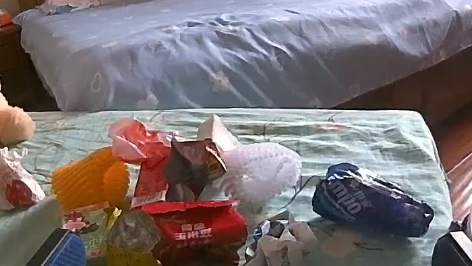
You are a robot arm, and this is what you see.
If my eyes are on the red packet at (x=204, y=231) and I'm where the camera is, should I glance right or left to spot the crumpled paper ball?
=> right
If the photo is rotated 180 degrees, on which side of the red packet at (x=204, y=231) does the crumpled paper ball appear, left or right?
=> left
